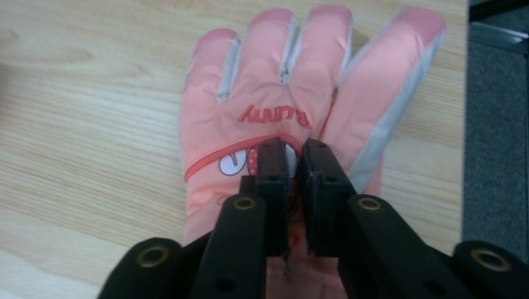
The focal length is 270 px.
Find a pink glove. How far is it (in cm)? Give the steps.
Location: (278, 84)
Opposite edges: (178, 128), (400, 115)
Apparent size = √((400 - 178)² + (128 - 115)²) = 222 px
Real size ≈ 9.5 cm
Depth = focal length × real size / apparent size = 270 × 9.5 / 222 = 11.6 cm
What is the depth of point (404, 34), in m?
0.12
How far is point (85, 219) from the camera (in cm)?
13.2
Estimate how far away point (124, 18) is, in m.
0.18
